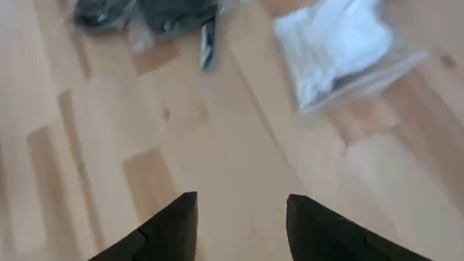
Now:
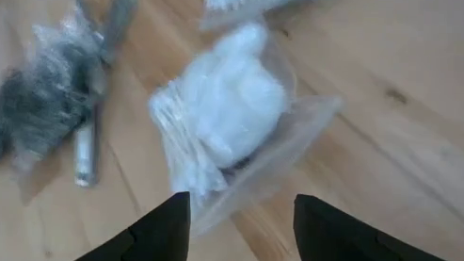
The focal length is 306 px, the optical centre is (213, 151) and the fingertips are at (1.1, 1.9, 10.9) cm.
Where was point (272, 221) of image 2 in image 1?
[356, 121]
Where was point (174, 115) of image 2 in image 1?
[303, 35]
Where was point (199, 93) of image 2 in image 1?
[328, 23]
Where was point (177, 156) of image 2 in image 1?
[301, 66]
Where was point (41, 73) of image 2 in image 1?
out of view
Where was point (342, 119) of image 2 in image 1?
[414, 70]
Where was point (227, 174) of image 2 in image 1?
[337, 84]
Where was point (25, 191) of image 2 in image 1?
[140, 65]
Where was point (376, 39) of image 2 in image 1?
[444, 22]
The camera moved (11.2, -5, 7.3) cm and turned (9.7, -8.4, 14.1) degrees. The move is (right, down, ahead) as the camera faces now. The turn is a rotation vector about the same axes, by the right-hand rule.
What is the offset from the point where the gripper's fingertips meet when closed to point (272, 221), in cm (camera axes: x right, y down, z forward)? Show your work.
Same point in image 1: (356, 121)
Lens distortion: small
Corrected for the turn = (356, 121) rotated by (-9.7, 8.4, -14.1) degrees = (406, 130)
Parallax in x = 406 − 272 = 134 px
Pixels from centre = 406 − 213 = 193 px
Depth = (focal length × move right − pixels from centre × move ahead) ÷ parallax = (306 × 11.2 − 193 × 7.3) ÷ 134 = (3427.2 − 1408.9) ÷ 134 = 2018.3 ÷ 134 = 15.1 cm
Right of the camera = (x − centre x) × depth ÷ focal length = (272 − 213) × 15.1 ÷ 306 = 2.9 cm
Down from the camera = (y − centre y) × depth ÷ focal length = (221 − 151) × 15.1 ÷ 306 = 3.5 cm
Offset = (right, down, depth) − fingertips = (2.9, 3.5, 15.1) − (1.1, 1.9, 10.9) = (1.8, 1.6, 4.2) cm
Between the fingers? no
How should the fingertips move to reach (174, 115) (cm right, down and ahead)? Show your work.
Same point in image 1: (303, 35)
Lens distortion: small
Corrected for the turn = (303, 35) rotated by (-9.7, 8.4, -14.1) degrees = (322, 63)
Parallax in x = 322 − 174 = 148 px
Pixels from centre = 322 − 213 = 109 px
Depth = (focal length × move right − pixels from centre × move ahead) ÷ parallax = (306 × 11.2 − 109 × 7.3) ÷ 148 = (3427.2 − 795.7) ÷ 148 = 2631.5 ÷ 148 = 17.8 cm
Right of the camera = (x − centre x) × depth ÷ focal length = (174 − 213) × 17.8 ÷ 306 = -2.3 cm
Down from the camera = (y − centre y) × depth ÷ focal length = (115 − 151) × 17.8 ÷ 306 = -2.1 cm
Offset = (right, down, depth) − fingertips = (-2.3, -2.1, 17.8) − (1.1, 1.9, 10.9) = (-3.4, -4.0, 6.9) cm
Between the fingers? no
